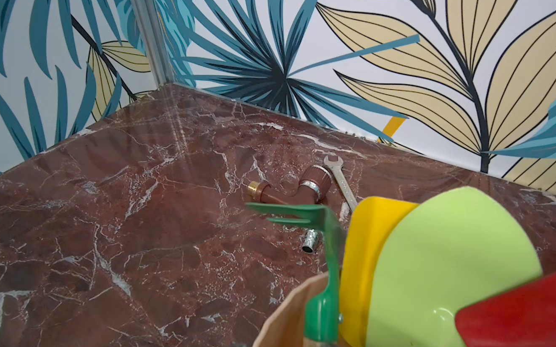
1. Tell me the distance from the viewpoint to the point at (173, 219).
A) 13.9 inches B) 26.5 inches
A) 13.9 inches
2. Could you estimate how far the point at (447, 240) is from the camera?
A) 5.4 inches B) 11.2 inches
A) 5.4 inches
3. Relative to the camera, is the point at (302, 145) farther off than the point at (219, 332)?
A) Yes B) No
A) Yes
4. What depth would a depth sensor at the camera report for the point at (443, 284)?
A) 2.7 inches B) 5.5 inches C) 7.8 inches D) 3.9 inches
B) 5.5 inches
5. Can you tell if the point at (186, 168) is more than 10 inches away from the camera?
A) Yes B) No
A) Yes
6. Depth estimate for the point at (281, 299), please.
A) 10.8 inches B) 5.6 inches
A) 10.8 inches
